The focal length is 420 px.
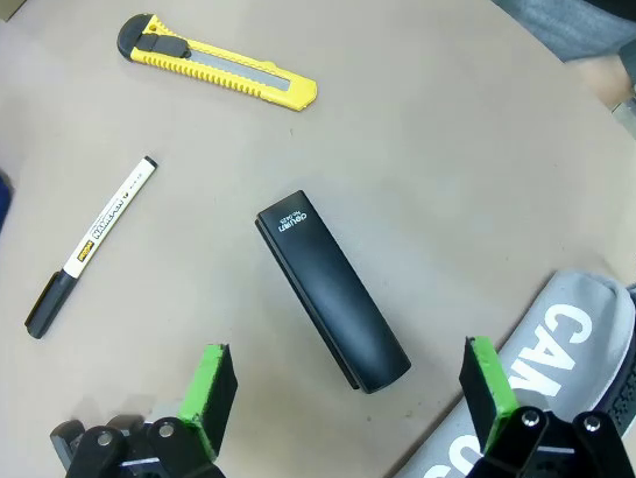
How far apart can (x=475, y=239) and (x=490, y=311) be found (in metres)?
0.050

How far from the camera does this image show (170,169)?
0.251 m

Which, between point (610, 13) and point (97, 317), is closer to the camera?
point (97, 317)

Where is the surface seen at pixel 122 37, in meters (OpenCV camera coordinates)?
(-0.137, -0.140, 0.249)

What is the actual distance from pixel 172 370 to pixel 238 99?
0.577 ft

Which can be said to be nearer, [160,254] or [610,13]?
[160,254]

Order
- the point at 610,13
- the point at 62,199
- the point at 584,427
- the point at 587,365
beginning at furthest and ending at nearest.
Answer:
the point at 610,13, the point at 62,199, the point at 587,365, the point at 584,427

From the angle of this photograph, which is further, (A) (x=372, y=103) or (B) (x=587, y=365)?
(A) (x=372, y=103)

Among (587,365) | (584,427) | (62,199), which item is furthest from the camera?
(62,199)

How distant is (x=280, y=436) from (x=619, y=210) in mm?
314

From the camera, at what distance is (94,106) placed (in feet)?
0.818

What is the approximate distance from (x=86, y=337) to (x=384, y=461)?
0.677 feet

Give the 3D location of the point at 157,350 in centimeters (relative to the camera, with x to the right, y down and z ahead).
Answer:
(-9.8, 6.8, 23.7)

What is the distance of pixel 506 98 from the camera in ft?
0.931

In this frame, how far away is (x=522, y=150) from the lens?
28.0 cm

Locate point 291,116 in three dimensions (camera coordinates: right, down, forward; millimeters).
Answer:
(-17, -80, 263)

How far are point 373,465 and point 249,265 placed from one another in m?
0.152

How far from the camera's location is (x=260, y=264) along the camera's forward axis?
25.0 cm

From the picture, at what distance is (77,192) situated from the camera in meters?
0.242

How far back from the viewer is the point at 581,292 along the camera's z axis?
238 millimetres

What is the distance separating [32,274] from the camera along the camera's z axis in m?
0.232

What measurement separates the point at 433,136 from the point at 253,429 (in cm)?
22.4

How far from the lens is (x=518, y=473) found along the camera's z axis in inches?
2.95
